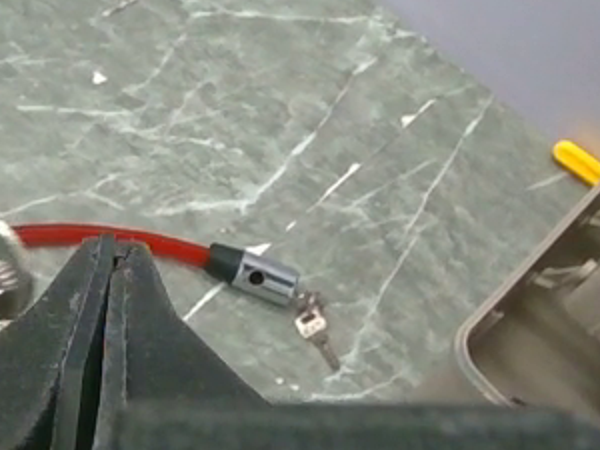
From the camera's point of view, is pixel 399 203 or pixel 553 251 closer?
pixel 553 251

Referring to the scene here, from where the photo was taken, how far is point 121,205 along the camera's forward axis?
590 millimetres

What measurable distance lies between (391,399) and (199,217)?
0.570 ft

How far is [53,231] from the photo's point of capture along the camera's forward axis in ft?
1.816

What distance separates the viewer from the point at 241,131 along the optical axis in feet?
2.169

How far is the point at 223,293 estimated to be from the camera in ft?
1.919

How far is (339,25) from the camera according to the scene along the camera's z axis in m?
0.759

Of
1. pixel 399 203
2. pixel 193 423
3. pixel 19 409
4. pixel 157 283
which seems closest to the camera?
pixel 193 423

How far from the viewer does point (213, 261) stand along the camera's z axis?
0.575 m

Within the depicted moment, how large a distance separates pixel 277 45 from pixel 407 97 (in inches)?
4.57

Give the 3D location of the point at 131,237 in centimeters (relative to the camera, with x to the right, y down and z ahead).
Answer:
(-11.4, 0.8, 57.3)

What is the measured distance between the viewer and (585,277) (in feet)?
1.623

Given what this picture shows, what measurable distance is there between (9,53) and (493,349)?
405 mm

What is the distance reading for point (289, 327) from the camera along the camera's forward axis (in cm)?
59.1

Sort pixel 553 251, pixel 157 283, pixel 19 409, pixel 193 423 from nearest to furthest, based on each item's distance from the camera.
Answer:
pixel 193 423 < pixel 19 409 < pixel 157 283 < pixel 553 251

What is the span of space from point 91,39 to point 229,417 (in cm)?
65.9

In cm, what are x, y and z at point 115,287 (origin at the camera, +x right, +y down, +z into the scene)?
(-2.5, 0.8, 11.6)

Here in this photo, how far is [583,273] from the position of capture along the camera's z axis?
0.494 metres

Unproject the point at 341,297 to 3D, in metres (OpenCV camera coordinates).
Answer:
(0.025, 0.048, 0.616)

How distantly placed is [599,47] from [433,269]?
8.69 inches

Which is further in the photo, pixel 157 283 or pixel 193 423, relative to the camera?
pixel 157 283

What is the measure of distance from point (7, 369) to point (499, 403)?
0.432 metres

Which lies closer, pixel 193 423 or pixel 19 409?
pixel 193 423
